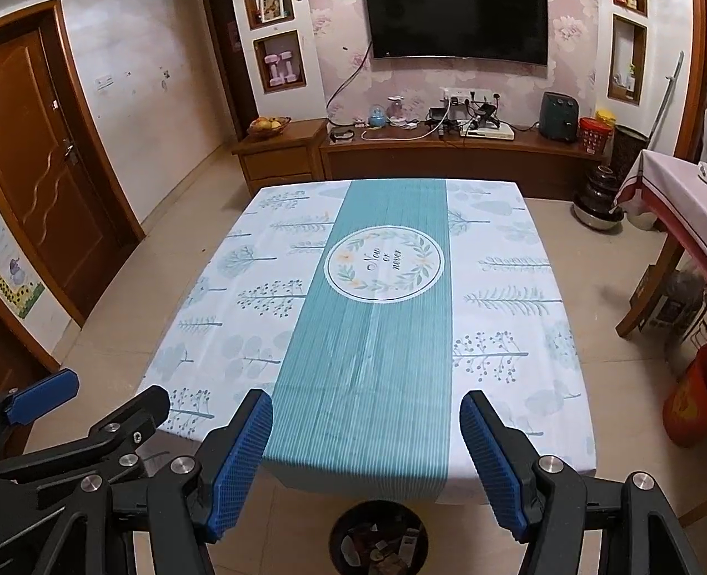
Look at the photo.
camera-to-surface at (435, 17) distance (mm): 1571
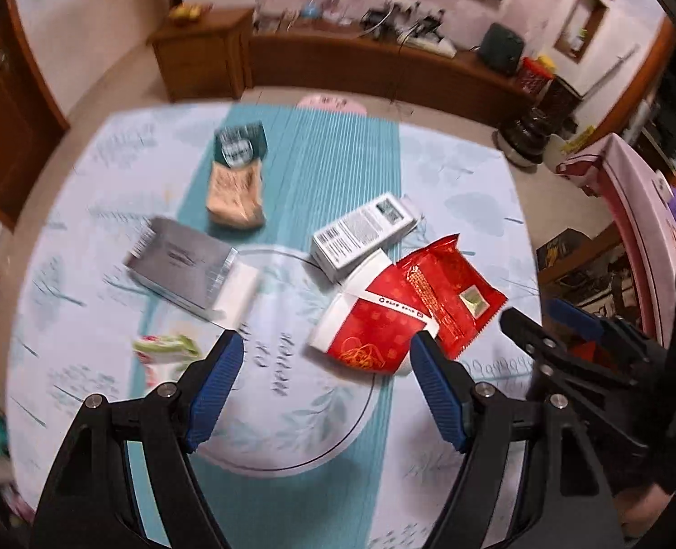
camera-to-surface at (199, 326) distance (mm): 219
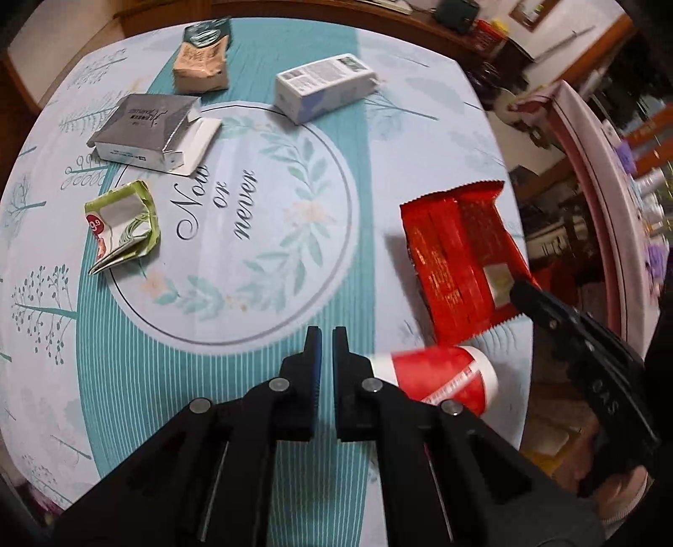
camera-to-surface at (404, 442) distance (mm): 51
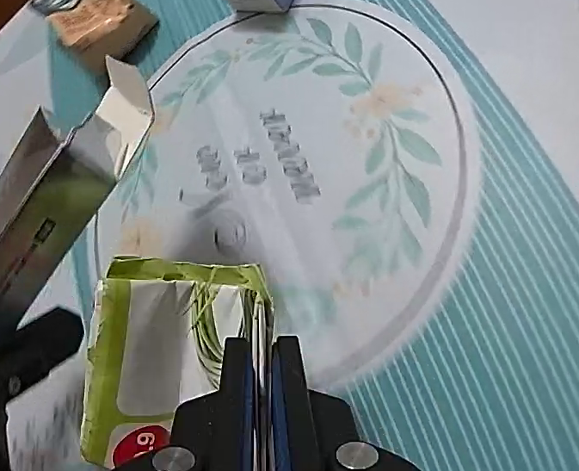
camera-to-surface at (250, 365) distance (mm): 104
